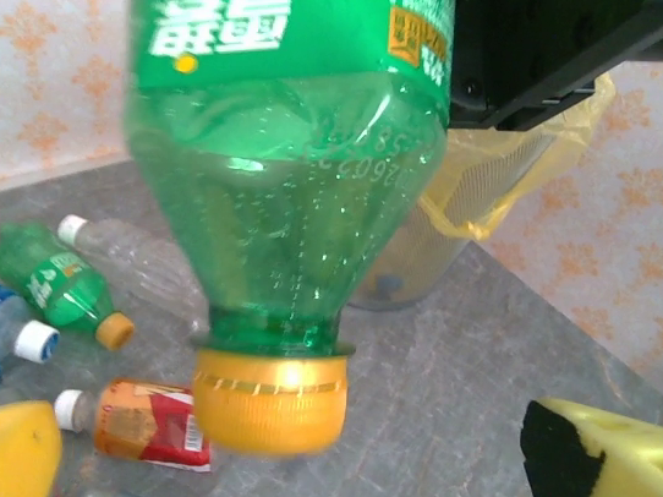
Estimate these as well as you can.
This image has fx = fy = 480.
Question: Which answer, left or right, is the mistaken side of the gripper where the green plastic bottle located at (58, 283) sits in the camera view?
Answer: right

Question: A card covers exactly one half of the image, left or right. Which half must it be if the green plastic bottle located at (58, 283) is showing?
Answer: right

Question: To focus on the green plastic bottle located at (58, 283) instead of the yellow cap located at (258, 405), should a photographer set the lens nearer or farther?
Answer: farther

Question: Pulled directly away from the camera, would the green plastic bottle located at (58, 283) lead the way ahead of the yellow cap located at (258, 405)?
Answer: yes

